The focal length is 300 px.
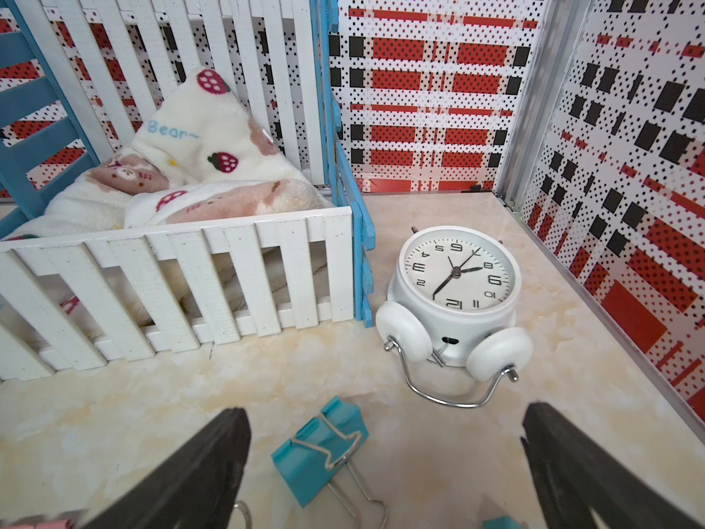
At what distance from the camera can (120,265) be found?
0.199 metres

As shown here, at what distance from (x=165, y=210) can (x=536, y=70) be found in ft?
1.592

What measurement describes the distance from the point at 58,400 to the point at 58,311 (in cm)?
6.4

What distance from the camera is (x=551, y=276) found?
0.308 meters

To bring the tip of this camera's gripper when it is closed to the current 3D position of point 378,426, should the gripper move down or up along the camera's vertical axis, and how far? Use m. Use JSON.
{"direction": "down", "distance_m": 0.053}

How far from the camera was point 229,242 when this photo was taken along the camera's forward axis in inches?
7.98

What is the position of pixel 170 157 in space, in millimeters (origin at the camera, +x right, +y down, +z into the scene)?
(-212, -118, 373)

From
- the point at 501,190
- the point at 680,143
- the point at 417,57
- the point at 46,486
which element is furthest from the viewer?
the point at 501,190

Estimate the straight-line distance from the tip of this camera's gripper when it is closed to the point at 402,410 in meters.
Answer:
0.126

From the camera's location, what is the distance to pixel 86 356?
9.30 inches

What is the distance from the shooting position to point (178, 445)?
0.201 m

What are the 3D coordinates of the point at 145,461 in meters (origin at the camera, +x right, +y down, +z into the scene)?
(-0.125, 0.112, 0.196)

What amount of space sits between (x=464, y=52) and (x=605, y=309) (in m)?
0.363

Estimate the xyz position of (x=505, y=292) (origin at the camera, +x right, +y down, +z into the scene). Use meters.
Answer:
(0.123, 0.021, 0.226)

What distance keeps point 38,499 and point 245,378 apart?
0.113 m

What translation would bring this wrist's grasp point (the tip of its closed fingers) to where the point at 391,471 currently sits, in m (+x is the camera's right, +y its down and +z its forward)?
(0.014, 0.069, 0.086)

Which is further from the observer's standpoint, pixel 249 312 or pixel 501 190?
pixel 501 190

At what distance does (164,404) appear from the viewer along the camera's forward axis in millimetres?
222

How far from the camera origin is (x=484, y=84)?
0.410 m

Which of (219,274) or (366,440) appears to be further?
(219,274)

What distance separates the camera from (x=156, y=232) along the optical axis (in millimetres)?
192

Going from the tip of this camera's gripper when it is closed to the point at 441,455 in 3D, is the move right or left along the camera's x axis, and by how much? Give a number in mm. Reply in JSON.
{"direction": "right", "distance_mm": 47}

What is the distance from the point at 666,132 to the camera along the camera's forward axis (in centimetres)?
25.4

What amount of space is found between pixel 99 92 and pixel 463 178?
0.497 meters

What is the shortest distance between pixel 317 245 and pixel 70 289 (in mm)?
162

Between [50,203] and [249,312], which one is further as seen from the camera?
[50,203]

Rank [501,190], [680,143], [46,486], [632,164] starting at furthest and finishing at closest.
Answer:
[501,190]
[632,164]
[680,143]
[46,486]
